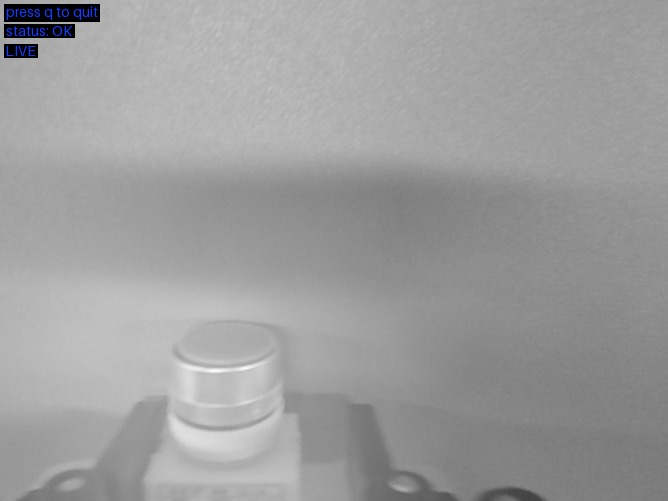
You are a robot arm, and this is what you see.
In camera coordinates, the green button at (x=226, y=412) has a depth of 12.4 cm.
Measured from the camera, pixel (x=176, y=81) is 13.4 cm away.
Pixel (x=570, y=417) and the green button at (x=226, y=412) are 10.1 cm apart.
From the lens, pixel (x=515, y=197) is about 15.0 cm away.
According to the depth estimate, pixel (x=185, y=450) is 12.8 cm from the camera.
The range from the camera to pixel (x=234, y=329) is 14.4 cm.
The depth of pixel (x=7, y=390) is 15.0 cm.
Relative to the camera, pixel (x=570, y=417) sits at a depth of 16.7 cm.
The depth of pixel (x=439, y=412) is 16.3 cm.
